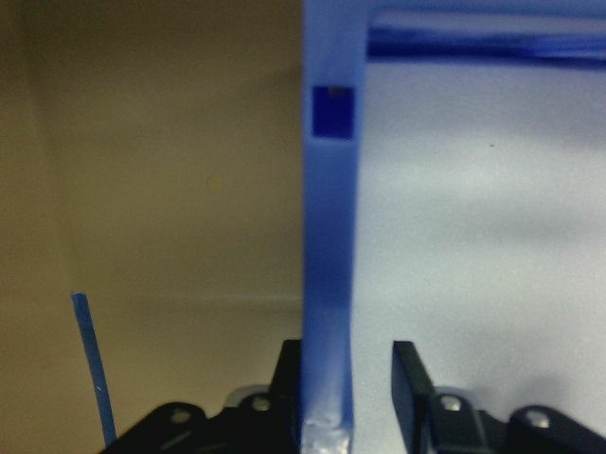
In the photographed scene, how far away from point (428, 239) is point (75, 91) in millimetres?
197

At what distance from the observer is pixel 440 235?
0.230m

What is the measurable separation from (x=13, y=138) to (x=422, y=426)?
0.243m

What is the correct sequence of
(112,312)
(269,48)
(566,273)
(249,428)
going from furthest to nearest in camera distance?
(112,312), (566,273), (269,48), (249,428)

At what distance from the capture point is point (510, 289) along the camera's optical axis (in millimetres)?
238

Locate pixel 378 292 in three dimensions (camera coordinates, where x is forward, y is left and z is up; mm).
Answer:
(242, -39, -36)

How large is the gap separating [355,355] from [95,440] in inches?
7.80

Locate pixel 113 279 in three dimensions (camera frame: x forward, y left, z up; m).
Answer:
(0.259, 0.114, -0.031)

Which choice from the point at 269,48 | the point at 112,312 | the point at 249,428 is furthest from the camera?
the point at 112,312

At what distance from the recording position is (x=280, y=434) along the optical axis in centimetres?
10.1

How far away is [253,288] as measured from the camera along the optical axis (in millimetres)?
256

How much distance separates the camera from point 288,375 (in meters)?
0.129

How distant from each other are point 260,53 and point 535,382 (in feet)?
0.807

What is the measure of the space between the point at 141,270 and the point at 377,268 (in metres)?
0.136

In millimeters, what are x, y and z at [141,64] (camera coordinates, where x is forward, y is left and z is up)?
(216, 82, 80)

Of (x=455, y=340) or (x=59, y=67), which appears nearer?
(x=59, y=67)

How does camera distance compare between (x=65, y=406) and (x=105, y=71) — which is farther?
(x=65, y=406)

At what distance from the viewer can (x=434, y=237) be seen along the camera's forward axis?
0.230 metres

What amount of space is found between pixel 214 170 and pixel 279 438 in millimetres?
162

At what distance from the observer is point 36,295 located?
26.7cm

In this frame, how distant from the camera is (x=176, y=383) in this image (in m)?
0.286

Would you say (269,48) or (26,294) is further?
(26,294)

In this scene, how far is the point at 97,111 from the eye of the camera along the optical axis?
225 millimetres
